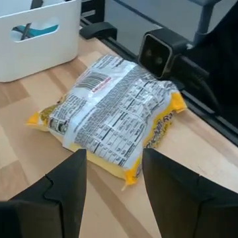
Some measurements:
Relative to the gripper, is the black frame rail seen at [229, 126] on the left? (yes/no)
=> no
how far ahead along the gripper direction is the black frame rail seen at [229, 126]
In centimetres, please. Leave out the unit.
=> 12.1
